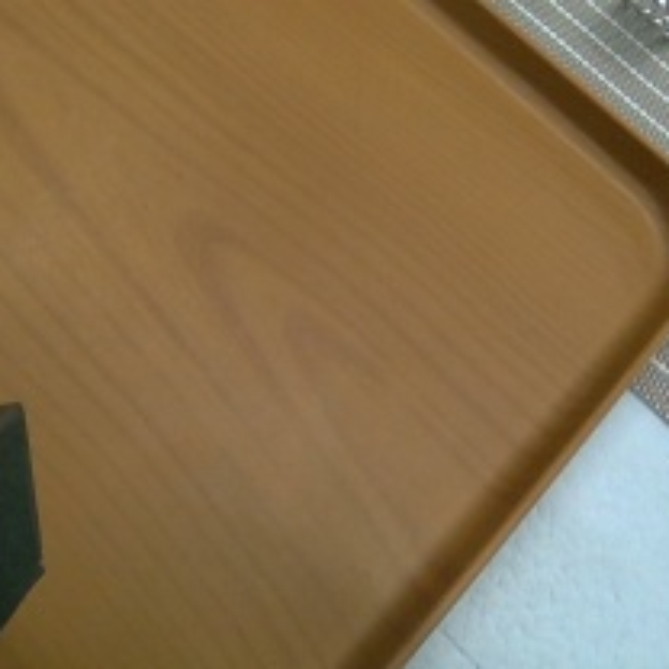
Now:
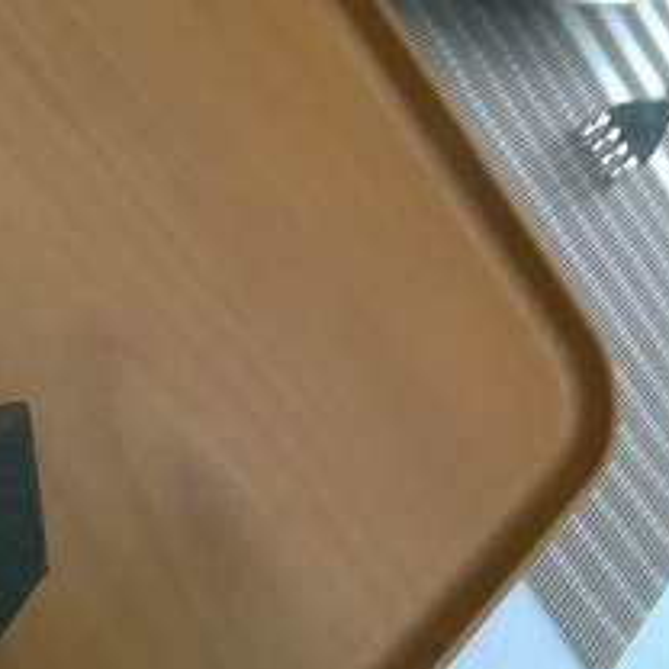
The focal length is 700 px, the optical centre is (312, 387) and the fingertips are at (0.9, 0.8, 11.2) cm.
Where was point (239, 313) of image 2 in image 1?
[320, 199]
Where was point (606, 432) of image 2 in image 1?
out of view
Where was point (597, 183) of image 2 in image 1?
[653, 45]
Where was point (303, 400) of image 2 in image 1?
[389, 262]
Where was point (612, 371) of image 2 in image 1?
out of view
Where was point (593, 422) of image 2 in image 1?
out of view
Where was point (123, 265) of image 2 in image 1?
[215, 175]
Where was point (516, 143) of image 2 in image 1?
[558, 24]
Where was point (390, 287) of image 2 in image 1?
[454, 161]
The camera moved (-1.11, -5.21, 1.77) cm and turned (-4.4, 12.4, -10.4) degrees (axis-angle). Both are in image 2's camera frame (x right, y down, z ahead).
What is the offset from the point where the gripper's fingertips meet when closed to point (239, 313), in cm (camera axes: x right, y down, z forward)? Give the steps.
In image 1: (320, 199)
Lens distortion: small
Corrected for the turn = (320, 199) rotated by (4.4, -12.4, 10.4) degrees = (206, 127)
Parallax in y = 127 - 313 = -186 px
Pixels from centre = 127 - 387 = -260 px
Depth = (focal length * move down - pixels from centre * move ahead) / parallax = (700 * (-5.21) - (-260) * 1.77) / (-186) = (-3647 - (-460.2)) / (-186) = -3186.8 / (-186) = 17.1 cm
Right of the camera = (x - centre x) * depth / focal length = (239 - 312) * 17.1 / 700 = -1.8 cm
Down from the camera = (y - centre y) * depth / focal length = (313 - 387) * 17.1 / 700 = -1.8 cm
Offset = (right, down, depth) - fingertips = (-1.8, -1.8, 17.1) - (0.9, 0.8, 11.2) = (-2.7, -2.6, 5.9) cm
Between the fingers? no
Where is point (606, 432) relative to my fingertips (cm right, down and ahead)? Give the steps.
In image 1: out of view, so can't triangulate
Depth by eye ~ 20.4 cm
Right of the camera = (x - centre x) * depth / focal length = (606 - 312) * 20.4 / 700 = 8.6 cm
Down from the camera = (y - centre y) * depth / focal length = (432 - 387) * 20.4 / 700 = 1.3 cm
Offset = (right, down, depth) - fingertips = (8.6, 1.3, 20.4) - (0.9, 0.8, 11.2) = (7.7, 0.5, 9.2) cm
Between the fingers? no
